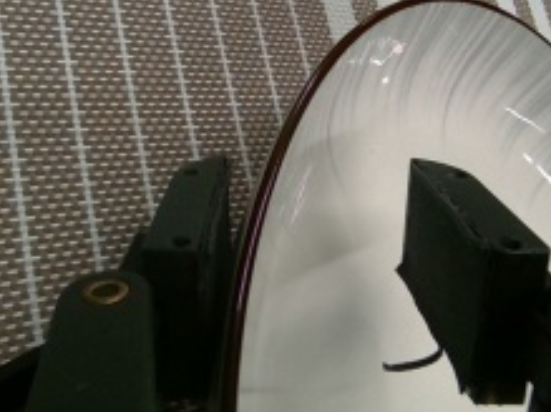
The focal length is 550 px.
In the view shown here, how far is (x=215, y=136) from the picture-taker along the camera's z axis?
0.128 m

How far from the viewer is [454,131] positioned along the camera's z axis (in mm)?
170

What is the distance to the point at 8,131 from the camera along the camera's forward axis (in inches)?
4.11

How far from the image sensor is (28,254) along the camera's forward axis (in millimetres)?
102

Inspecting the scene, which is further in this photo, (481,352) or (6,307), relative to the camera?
(6,307)

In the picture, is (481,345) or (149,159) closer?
(481,345)

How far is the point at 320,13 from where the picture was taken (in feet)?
0.510

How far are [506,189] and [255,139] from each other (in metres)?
0.093

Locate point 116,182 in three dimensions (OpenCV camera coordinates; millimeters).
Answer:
(-33, -5, 114)

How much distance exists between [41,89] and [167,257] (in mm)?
59

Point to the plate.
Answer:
[456, 109]

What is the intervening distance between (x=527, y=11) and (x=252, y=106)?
0.478ft

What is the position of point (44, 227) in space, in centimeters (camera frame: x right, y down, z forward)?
(-4.4, 0.4, 10.4)

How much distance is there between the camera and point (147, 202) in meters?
0.116

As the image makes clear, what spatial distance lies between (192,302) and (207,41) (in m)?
0.080

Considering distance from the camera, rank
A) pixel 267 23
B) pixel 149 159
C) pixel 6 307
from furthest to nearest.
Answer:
pixel 267 23 → pixel 149 159 → pixel 6 307

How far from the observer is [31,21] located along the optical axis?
4.36 inches

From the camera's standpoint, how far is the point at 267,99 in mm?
137
